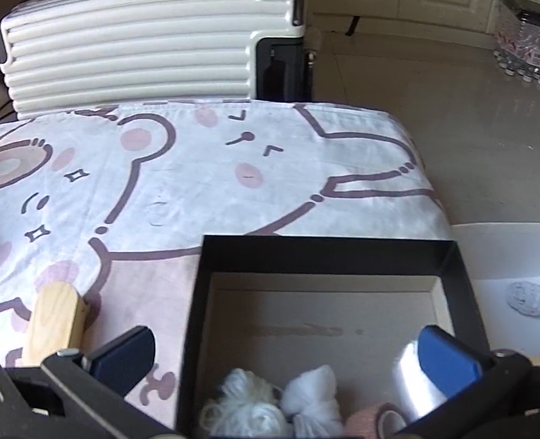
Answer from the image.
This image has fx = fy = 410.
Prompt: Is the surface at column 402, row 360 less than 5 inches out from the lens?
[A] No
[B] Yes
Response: A

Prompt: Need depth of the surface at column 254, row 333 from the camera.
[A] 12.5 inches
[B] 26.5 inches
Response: A

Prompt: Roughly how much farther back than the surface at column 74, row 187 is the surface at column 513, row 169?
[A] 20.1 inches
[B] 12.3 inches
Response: B

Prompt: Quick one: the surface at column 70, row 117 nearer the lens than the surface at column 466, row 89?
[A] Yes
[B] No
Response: A

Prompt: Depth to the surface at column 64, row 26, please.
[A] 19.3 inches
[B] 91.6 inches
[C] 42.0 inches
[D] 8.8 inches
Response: A

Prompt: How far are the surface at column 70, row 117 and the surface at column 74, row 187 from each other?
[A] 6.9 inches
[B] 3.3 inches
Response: A

